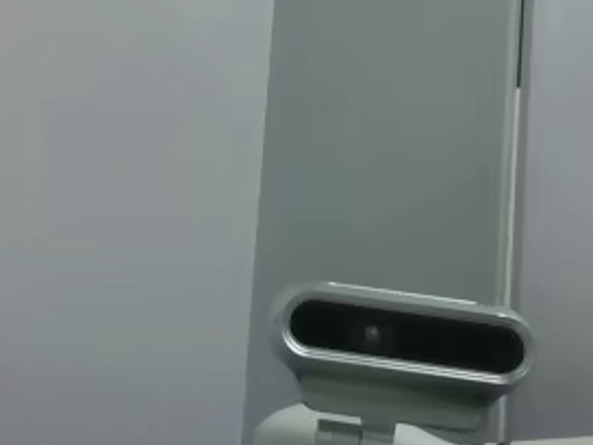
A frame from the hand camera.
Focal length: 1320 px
Query: Work out how far the surface at [87, 257] is from the camera's viewpoint. (in cm) Round it.
Result: 87 centimetres.
Query: Depth to the surface at [3, 68], please. (in cm) Round it.
Result: 88 centimetres.
Query: how far away is the surface at [183, 224] from the surface at [24, 198]
(in cm) Round it.
Result: 11 centimetres.
Query: I want to know how far the surface at [1, 207] is from the surface at [457, 61]. (in cm) Round it.
Result: 75 centimetres.
Query: Which is the closer of the two, the surface at [24, 198] or the surface at [313, 61]?
Result: The surface at [24, 198].
Query: The surface at [457, 61] — depth in cm? Round it.
Result: 150 centimetres.
Query: How far does the camera sit from the surface at [1, 207] in cm? Round it.
Result: 87 centimetres.
